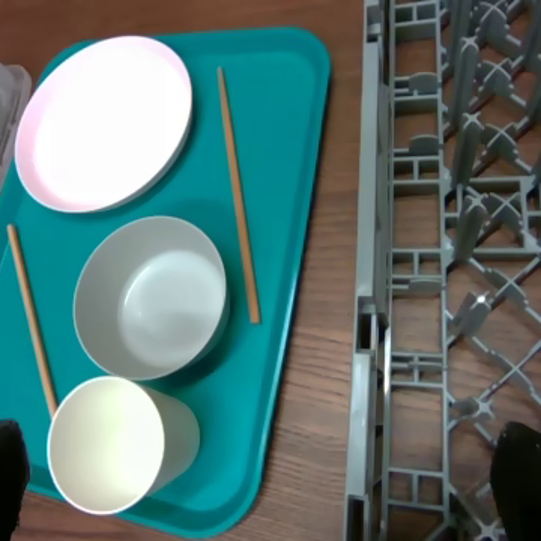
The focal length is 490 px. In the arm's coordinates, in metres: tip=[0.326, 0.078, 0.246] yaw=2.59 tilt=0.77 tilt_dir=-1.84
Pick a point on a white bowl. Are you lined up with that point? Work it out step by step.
White bowl: pixel (152, 286)
Where the gripper would land if lowered vertically: (357, 431)
Offset right in the picture ~ -0.157 m
Offset up in the picture ~ 0.111 m
Picture right, in the arm's axes = (cos(yaw), sin(yaw)) = (cos(2.59), sin(2.59)) = (-0.852, 0.524)
Picture up, in the arm's axes = (-sin(yaw), cos(yaw)) = (-0.524, -0.852)
Move = offset right * picture right + offset up * picture up = -0.157 * (-0.852, 0.524) + 0.111 * (-0.524, -0.852) = (0.076, -0.177) m
Goal = tip + move = (0.326, 0.078) + (0.076, -0.177) = (0.402, -0.099) m
Length of the move = sqrt(0.076**2 + (-0.177)**2) = 0.193 m
Lined up (within 0.02 m)? 0.193 >= 0.02, so no
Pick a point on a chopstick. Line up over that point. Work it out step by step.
Chopstick: pixel (223, 89)
Where the gripper would land if lowered vertically: (357, 431)
Offset right in the picture ~ -0.103 m
Offset up in the picture ~ 0.294 m
Picture right, in the arm's axes = (cos(yaw), sin(yaw)) = (cos(2.59), sin(2.59)) = (-0.852, 0.524)
Picture up, in the arm's axes = (-sin(yaw), cos(yaw)) = (-0.524, -0.852)
Move = offset right * picture right + offset up * picture up = -0.103 * (-0.852, 0.524) + 0.294 * (-0.524, -0.852) = (-0.066, -0.304) m
Goal = tip + move = (0.326, 0.078) + (-0.066, -0.304) = (0.260, -0.226) m
Length of the move = sqrt((-0.066)**2 + (-0.304)**2) = 0.311 m
Lined up before the move (within 0.02 m)? 0.311 >= 0.02, so no
